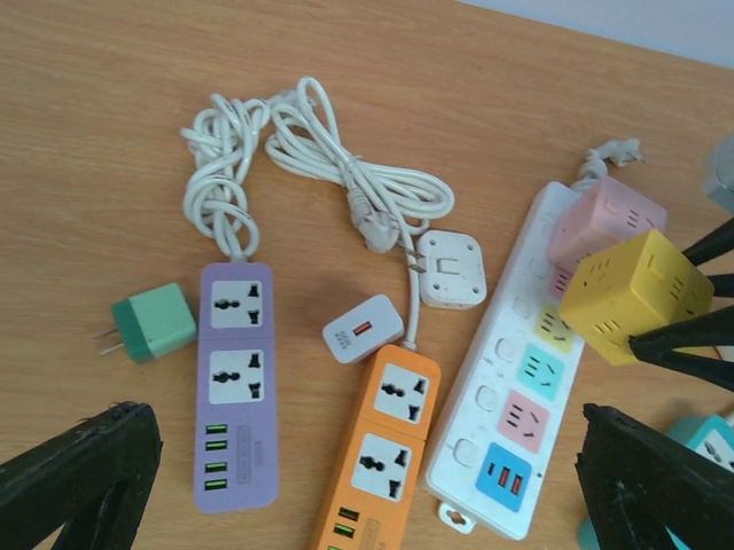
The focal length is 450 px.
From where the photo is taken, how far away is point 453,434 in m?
0.30

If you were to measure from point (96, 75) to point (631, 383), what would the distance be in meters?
0.54

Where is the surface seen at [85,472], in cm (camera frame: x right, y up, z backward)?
(-4.5, -3.3, -7.2)

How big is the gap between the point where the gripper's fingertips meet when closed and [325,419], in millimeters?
237

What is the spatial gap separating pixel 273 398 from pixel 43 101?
315 mm

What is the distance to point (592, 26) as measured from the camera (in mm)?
589

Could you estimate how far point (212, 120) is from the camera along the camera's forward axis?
0.36 metres

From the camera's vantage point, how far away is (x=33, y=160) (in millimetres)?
346

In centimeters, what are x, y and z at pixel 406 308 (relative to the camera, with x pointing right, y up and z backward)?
(3.5, -3.0, -36.8)

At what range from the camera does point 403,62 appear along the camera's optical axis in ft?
1.59

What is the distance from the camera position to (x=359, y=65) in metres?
0.47

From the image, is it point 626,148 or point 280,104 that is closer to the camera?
point 280,104

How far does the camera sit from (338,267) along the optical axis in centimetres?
37.0

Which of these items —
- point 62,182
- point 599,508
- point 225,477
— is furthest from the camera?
point 62,182

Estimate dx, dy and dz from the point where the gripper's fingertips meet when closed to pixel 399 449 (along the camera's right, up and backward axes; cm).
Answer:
(2.3, -8.3, -19.8)

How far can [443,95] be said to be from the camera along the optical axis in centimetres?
47.9

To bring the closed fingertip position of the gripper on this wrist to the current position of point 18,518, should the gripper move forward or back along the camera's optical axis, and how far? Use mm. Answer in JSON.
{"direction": "back", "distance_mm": 35}

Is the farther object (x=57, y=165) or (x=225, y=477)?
(x=57, y=165)

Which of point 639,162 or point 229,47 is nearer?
point 229,47

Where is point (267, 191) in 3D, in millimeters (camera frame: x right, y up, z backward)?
(-81, 68, -383)

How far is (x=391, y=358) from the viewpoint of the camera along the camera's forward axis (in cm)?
31.7

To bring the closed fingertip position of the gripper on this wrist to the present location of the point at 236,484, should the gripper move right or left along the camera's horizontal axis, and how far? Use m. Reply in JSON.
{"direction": "left", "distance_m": 0.075}

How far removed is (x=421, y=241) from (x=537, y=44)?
0.35 m

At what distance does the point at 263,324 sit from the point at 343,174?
14.9 centimetres

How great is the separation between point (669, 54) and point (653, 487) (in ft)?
2.44

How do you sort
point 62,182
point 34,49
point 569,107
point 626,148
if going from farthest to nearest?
point 569,107
point 626,148
point 34,49
point 62,182

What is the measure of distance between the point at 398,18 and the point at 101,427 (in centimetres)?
54.5
